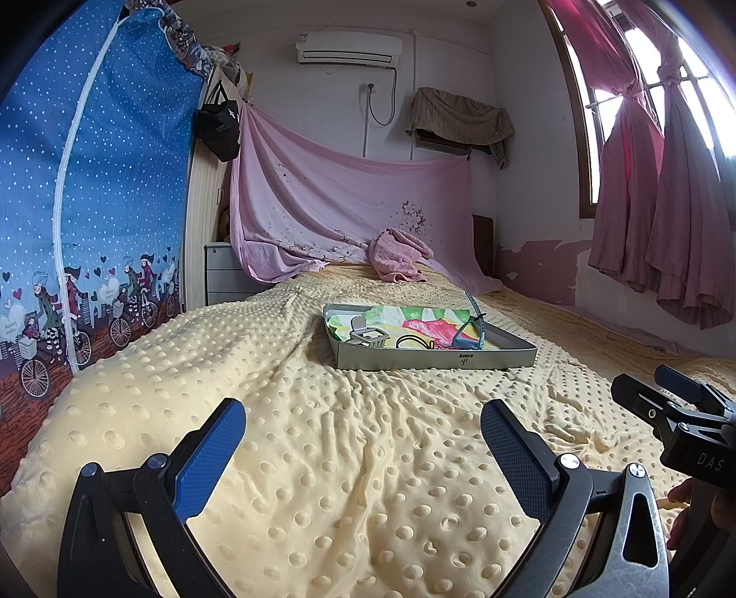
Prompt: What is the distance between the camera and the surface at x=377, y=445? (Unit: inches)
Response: Roughly 8.7 in.

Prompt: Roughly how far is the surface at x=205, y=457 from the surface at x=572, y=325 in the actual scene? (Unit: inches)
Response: Roughly 49.2 in.

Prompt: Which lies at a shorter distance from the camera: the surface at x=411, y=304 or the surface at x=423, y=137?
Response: The surface at x=411, y=304.

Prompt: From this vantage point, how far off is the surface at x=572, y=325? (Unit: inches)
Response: Roughly 36.6 in.

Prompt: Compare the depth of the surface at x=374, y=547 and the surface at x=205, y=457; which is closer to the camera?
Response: The surface at x=205, y=457.

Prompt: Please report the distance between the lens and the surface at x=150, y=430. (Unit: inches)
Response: Roughly 4.5 in.

